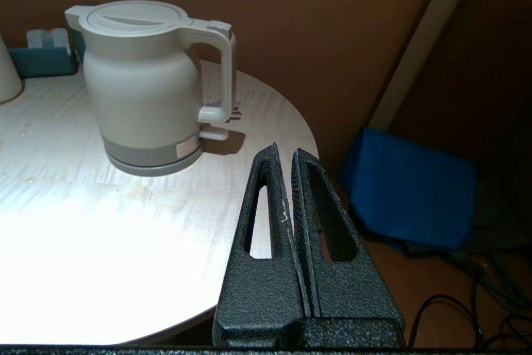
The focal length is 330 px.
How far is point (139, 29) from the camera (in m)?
0.332
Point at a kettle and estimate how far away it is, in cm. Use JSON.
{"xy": [148, 87], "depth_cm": 34.9}
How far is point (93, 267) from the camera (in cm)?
32.4
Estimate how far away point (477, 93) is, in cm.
65.4
